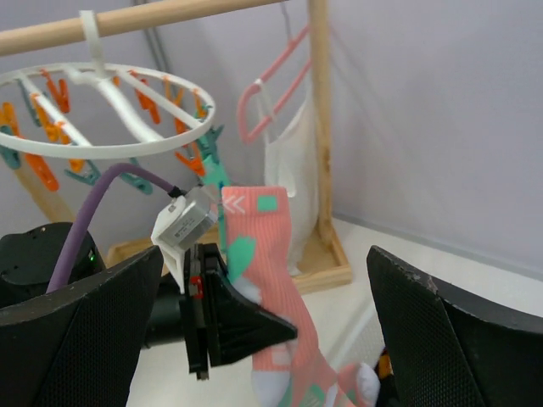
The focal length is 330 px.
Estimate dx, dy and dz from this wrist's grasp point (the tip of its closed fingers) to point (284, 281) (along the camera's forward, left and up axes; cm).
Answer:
(16.8, -1.6, -5.2)

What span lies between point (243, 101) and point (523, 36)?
0.427 metres

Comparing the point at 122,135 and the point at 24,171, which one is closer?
the point at 24,171

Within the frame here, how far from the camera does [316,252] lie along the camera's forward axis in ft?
2.669

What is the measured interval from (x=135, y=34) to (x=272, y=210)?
745mm

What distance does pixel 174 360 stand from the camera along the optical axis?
2.176 feet

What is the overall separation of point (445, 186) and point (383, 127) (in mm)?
183

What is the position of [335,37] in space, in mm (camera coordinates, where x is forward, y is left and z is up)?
(631, -123, 322)

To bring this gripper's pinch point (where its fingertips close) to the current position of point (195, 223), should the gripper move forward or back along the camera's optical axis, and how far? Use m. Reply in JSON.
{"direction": "forward", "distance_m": 0.096}

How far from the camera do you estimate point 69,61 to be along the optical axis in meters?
0.708

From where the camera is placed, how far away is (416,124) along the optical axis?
650 mm

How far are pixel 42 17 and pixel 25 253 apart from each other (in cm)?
64.6

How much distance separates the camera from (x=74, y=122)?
0.752 m

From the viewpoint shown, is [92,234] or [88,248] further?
[92,234]

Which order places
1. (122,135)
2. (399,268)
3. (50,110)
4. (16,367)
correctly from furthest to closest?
1. (122,135)
2. (50,110)
3. (399,268)
4. (16,367)

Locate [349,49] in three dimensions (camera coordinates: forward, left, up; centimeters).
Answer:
(63.1, -15.0, 29.9)

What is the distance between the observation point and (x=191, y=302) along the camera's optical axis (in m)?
0.260

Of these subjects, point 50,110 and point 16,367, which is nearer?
point 16,367

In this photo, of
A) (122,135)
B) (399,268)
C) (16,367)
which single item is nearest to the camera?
(16,367)

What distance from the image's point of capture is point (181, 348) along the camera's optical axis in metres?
0.680

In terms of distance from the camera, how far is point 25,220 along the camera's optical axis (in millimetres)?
718

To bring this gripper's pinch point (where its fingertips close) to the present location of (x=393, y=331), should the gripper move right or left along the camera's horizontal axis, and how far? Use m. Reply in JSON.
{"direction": "right", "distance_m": 0.047}

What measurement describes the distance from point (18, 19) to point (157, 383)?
0.730m

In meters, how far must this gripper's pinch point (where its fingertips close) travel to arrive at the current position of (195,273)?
0.127

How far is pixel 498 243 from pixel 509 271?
0.207 feet

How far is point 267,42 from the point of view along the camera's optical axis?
0.703 meters

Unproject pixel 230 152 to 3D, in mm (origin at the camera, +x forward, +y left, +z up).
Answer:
(998, 123, 162)
